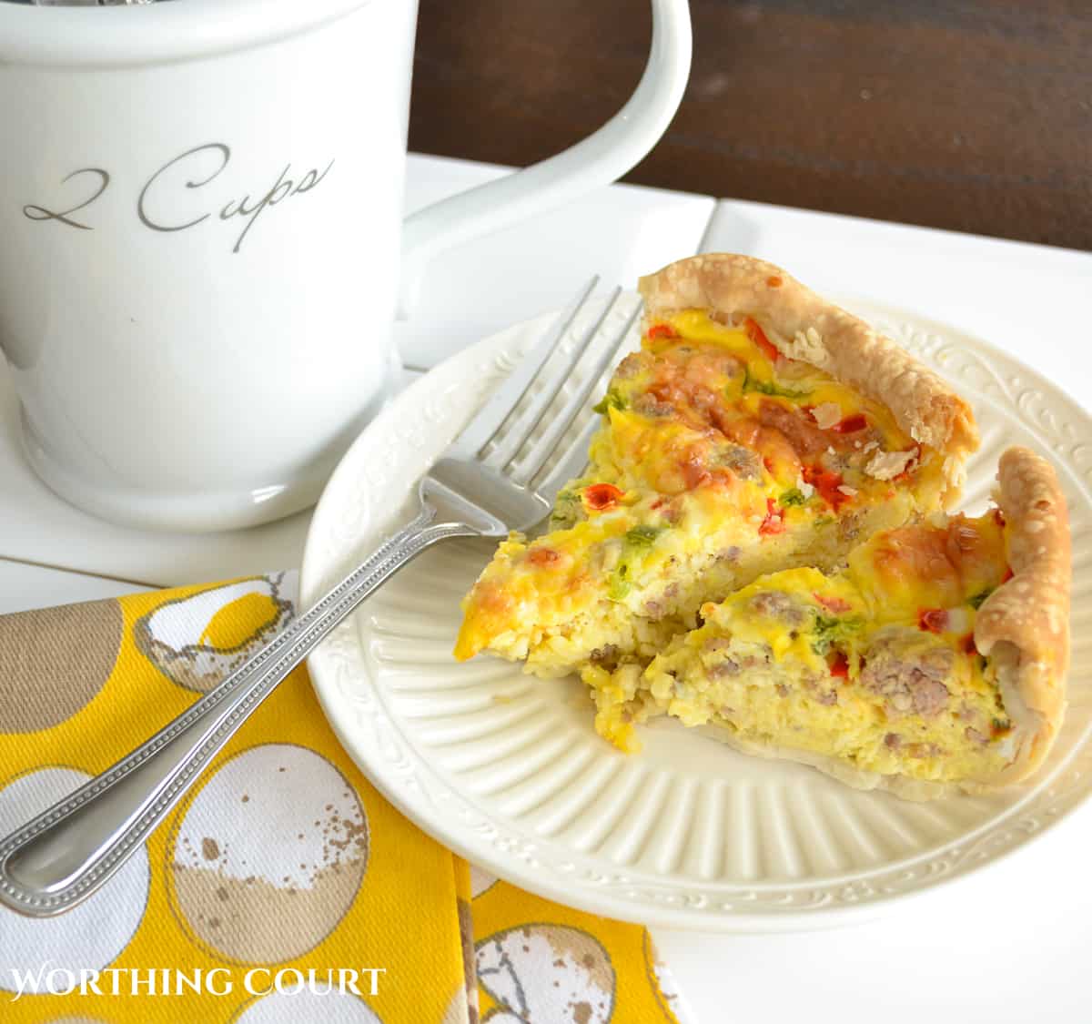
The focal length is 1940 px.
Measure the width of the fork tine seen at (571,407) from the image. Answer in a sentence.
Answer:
For the fork tine seen at (571,407), the width is 0.3 centimeters.
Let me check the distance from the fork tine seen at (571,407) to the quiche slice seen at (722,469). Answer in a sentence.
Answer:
A string stretched from the fork tine seen at (571,407) to the quiche slice seen at (722,469) would measure 4.1 centimeters.
